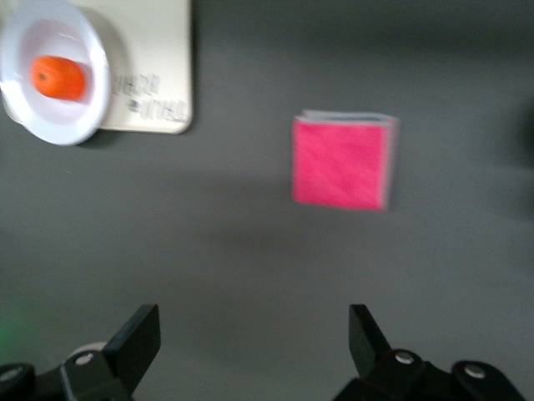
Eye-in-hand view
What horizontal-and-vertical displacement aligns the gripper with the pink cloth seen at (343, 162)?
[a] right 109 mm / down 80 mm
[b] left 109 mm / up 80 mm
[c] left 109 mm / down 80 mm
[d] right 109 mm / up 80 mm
d

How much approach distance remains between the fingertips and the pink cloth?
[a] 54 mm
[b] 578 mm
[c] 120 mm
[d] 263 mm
d

